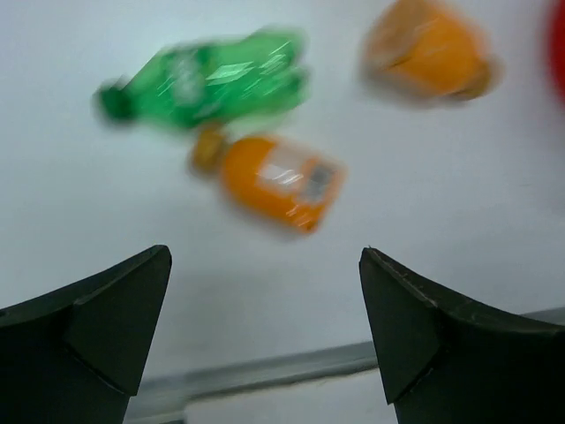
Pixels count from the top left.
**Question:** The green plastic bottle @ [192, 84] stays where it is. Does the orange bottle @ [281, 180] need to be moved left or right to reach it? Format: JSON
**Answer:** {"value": "left"}

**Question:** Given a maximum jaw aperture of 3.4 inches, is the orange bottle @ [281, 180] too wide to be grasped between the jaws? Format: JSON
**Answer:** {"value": false}

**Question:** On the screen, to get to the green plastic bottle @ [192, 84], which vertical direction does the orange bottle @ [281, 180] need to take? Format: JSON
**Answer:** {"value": "up"}

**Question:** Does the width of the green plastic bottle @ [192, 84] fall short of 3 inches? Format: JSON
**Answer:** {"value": true}

